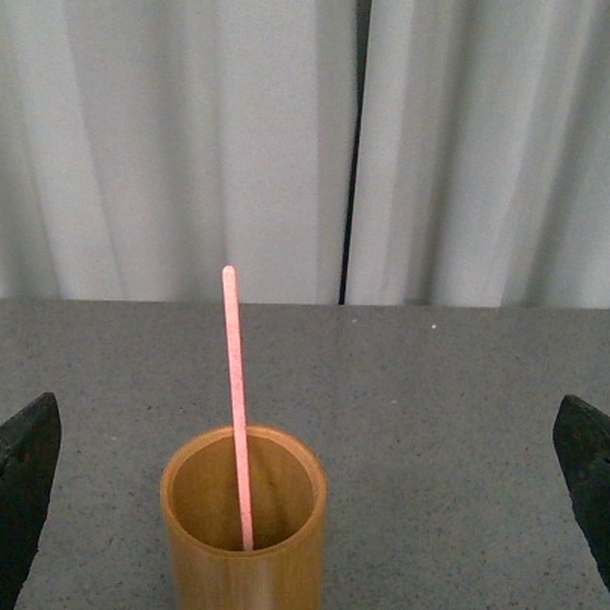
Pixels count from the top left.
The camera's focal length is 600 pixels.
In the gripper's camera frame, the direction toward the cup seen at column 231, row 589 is down.
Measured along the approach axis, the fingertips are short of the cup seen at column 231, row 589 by 3.2 inches.
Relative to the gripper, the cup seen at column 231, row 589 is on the left.
